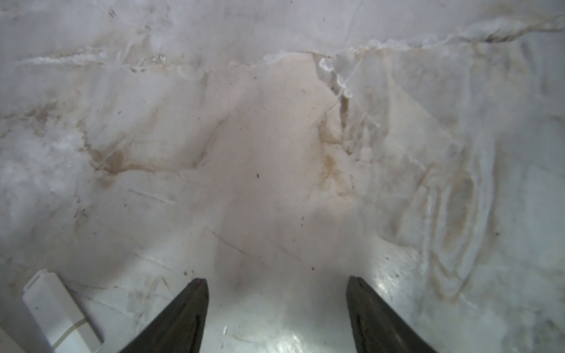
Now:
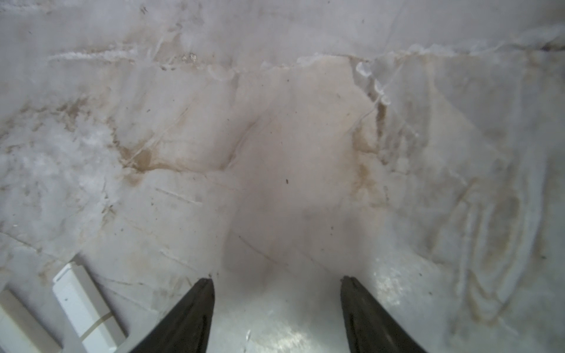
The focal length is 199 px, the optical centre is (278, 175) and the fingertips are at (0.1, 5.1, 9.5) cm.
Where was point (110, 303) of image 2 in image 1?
[83, 309]
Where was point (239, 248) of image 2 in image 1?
[213, 244]
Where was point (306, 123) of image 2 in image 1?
[274, 118]
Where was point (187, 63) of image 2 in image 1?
[157, 65]
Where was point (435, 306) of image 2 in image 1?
[402, 288]
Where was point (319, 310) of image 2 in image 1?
[294, 300]
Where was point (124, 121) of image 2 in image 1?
[95, 124]
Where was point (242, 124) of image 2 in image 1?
[213, 122]
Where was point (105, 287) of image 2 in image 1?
[79, 293]
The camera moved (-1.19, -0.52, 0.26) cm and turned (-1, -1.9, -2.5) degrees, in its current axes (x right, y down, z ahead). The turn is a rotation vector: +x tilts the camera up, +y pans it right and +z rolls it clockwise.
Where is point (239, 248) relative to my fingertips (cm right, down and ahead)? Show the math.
Same point in image 1: (213, 244)
Lens distortion: small
Without the rotation = (213, 244) rotated by (1, 1.9, 2.5) degrees = (218, 237)
Shift in x = 218 − 239 = -21 px
Pixels from centre = 218 − 278 = -60 px
Depth = (focal length × move right − pixels from centre × move ahead) ÷ shift = (199 × (-1.19) − (-60) × 0.26) ÷ (-21) = (-236.81 − (-15.6)) ÷ (-21) = -221.21 ÷ (-21) = 10.5 cm
Right of the camera ≈ -2.1 cm
Down from the camera ≈ 3.6 cm
From the fingertips = (right, down, depth) − fingertips = (-2.1, 3.6, 10.5) − (0.1, 5.1, 9.5) = (-2.2, -1.5, 1.0) cm
Between the fingers? no
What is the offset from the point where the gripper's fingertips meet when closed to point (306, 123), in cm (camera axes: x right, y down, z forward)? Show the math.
Same point in image 1: (274, 118)
Lens distortion: small
Without the rotation = (274, 118) rotated by (1, 1.9, 2.5) degrees = (283, 114)
Shift in x = 283 − 306 = -23 px
Pixels from centre = 283 − 278 = 5 px
Depth = (focal length × move right − pixels from centre × move ahead) ÷ shift = (199 × (-1.19) − 5 × 0.26) ÷ (-23) = (-236.81 − 1.3) ÷ (-23) = -238.11 ÷ (-23) = 10.4 cm
Right of the camera ≈ 1.5 cm
Down from the camera ≈ -2.5 cm
From the fingertips = (right, down, depth) − fingertips = (1.5, -2.5, 10.4) − (0.1, 5.1, 9.5) = (1.4, -7.6, 0.9) cm
Between the fingers? no
